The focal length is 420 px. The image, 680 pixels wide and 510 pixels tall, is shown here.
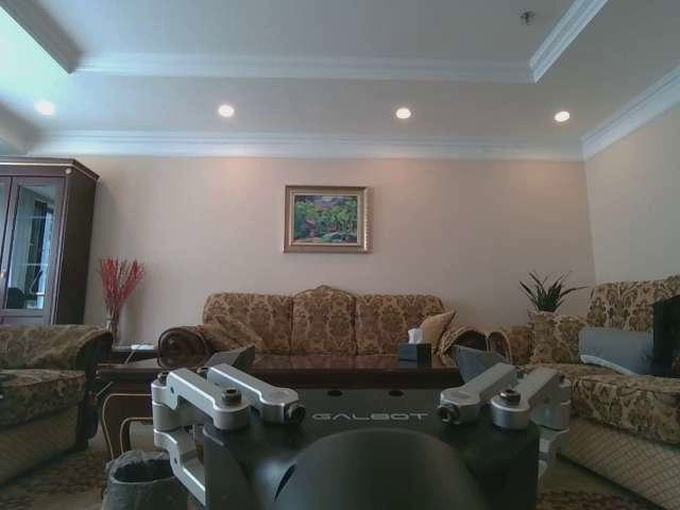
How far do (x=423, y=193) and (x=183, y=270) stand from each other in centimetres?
235.7

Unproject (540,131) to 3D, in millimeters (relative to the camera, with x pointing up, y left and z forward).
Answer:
(1217, -1965, 3918)

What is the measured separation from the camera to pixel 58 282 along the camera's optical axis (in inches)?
131.33

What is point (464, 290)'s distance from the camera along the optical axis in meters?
3.83

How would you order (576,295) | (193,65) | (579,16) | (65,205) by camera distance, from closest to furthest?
(579,16)
(193,65)
(65,205)
(576,295)

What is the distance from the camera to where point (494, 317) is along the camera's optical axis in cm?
379.7

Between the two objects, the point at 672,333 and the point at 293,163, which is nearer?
the point at 672,333

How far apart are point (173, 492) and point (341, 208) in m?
3.05

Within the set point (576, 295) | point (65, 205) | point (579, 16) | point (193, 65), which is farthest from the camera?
point (576, 295)

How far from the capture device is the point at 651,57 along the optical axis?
2851 millimetres

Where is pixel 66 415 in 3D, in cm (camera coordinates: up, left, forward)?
(-79.1, 134.4, 206.7)

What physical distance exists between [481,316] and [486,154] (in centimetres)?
158.3

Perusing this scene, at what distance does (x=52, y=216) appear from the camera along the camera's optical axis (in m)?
3.43

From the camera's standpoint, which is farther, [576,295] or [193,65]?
[576,295]

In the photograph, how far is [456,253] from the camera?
12.775 ft

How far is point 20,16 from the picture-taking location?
249.0cm

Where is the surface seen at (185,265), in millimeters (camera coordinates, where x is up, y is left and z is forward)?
(-58, 1358, 3795)

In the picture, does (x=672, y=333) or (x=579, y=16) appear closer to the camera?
(x=672, y=333)

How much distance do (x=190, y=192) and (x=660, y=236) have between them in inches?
156.57

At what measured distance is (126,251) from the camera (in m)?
3.80

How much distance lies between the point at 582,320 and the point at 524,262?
1443mm

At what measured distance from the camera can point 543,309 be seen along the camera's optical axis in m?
3.51

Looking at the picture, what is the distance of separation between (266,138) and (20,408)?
297.7 cm
